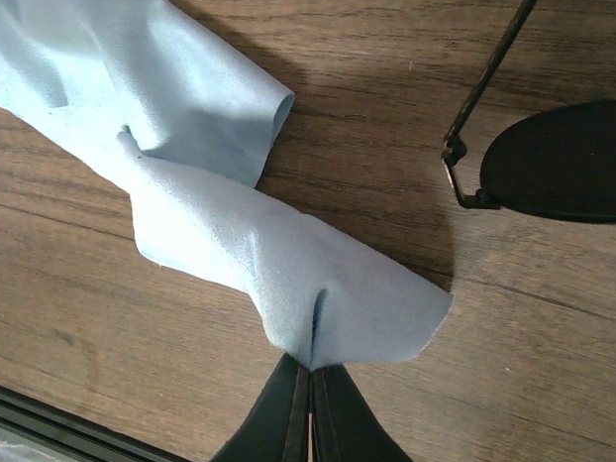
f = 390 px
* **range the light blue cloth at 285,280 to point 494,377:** 11.4cm.
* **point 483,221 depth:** 12.7cm.
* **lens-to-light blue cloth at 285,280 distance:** 8.7cm.
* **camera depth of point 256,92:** 12.1cm.
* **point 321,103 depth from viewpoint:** 12.6cm.
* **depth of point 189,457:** 26.4cm.
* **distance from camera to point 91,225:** 18.7cm.
